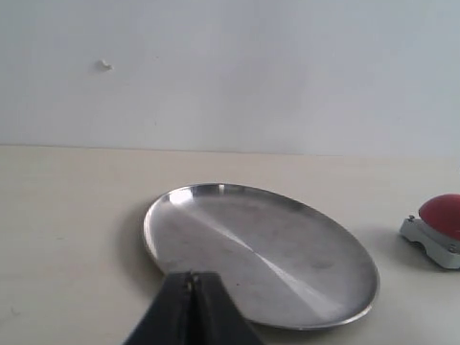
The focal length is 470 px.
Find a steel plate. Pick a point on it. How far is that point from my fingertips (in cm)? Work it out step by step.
Where the fingertips would meet: pixel (195, 306), depth ~ 12.0 cm
Steel plate: pixel (293, 269), depth ~ 51.0 cm
Ahead = object depth - fingertip depth = 51.0 - 12.0 = 39.0 cm
Right of the fingertips ~ 11.1 cm
Down from the fingertips ~ 6.4 cm
Total distance = sqrt(ahead**2 + right**2 + down**2) = sqrt(39.0**2 + 11.1**2 + 6.4**2) = 41.1 cm
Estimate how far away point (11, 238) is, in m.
0.474
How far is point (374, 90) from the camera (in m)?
0.812
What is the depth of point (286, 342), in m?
0.412
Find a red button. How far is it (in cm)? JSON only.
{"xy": [455, 216], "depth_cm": 56.4}
